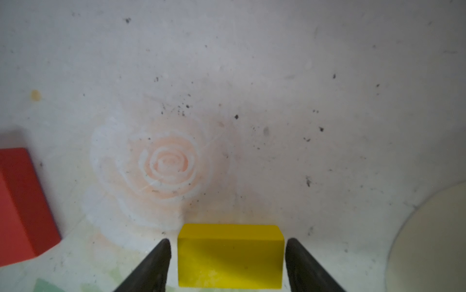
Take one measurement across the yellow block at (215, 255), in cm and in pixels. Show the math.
True span ≈ 6.0 cm
Opposite edges: (177, 255), (283, 257)
Span in the image = √((283 - 177)² + (257 - 255)²) = 106 px
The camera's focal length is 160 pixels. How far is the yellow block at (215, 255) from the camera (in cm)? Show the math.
Distance = focal length · true span / span in the image = 160 · 6.0 / 106 = 9.1 cm
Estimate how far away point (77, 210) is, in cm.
10.5
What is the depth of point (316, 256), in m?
0.108
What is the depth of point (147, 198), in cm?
10.4
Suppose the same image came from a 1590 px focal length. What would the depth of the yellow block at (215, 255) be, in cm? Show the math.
Distance = focal length · true span / span in the image = 1590 · 6.0 / 106 = 90.0 cm
